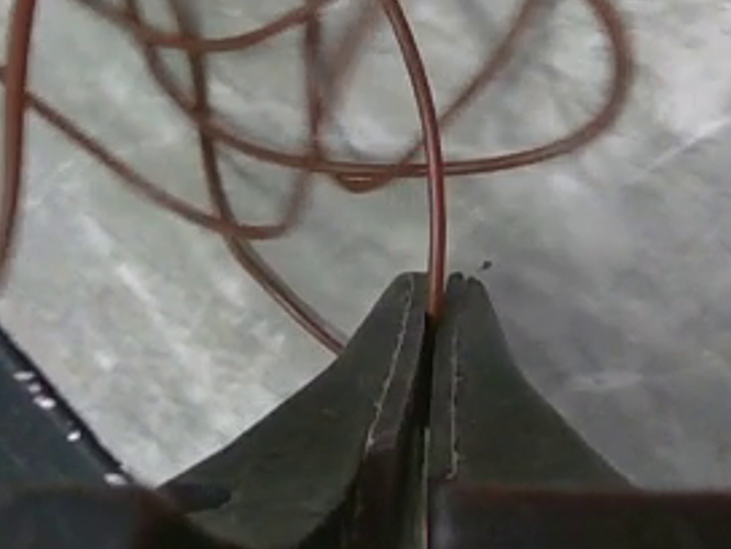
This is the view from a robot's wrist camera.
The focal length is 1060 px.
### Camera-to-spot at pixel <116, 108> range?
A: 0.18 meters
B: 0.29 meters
A

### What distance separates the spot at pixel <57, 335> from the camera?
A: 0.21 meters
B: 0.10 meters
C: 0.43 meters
A

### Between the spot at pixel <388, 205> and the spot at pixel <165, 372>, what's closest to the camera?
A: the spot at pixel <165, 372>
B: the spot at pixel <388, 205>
B

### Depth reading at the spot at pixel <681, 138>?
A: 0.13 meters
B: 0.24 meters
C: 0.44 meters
A

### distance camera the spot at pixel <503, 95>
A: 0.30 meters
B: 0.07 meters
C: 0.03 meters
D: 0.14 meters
D

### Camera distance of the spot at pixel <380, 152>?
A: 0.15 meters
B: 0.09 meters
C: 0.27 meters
A

